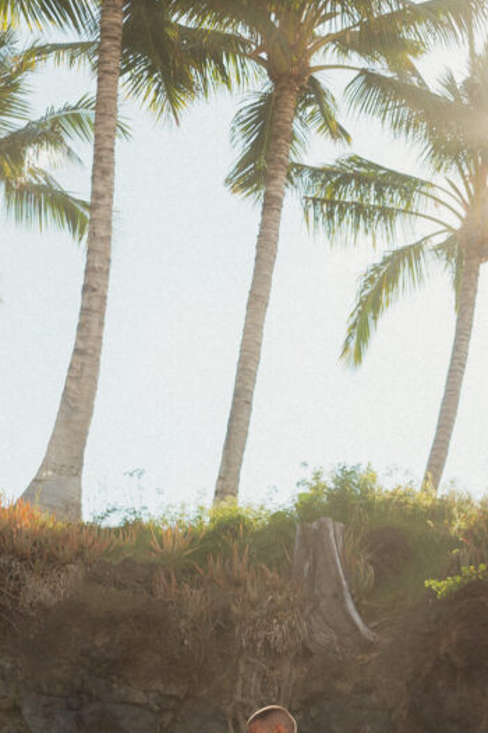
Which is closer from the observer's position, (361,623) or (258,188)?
(361,623)

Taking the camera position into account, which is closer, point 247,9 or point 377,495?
point 377,495

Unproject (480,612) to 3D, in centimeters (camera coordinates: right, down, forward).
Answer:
(256, 266, 1231)

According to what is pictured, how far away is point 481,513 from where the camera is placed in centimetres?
1404

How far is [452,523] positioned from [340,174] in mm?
10414

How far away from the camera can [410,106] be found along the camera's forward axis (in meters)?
20.8

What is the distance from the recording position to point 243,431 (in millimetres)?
18305

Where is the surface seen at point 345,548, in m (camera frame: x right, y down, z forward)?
(1.26, 2.27, 14.29)

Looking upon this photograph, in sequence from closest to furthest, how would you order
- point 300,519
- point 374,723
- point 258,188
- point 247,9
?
1. point 374,723
2. point 300,519
3. point 247,9
4. point 258,188

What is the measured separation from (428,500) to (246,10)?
8.19 meters

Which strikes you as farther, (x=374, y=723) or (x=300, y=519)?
(x=300, y=519)

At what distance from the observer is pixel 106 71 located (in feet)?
57.6

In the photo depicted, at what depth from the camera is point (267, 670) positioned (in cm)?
1289

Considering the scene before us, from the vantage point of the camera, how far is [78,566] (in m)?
13.9

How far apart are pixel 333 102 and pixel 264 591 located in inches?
449

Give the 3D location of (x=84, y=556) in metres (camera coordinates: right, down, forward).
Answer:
(-1.99, 2.37, 14.23)

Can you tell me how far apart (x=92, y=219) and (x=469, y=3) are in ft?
23.8

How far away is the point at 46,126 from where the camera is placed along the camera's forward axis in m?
24.9

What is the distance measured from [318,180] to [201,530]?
10312 millimetres

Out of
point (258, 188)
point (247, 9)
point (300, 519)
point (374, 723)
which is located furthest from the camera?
point (258, 188)

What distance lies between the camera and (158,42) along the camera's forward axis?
19.5 m

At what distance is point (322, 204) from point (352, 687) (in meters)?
12.8

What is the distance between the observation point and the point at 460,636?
40.4 ft
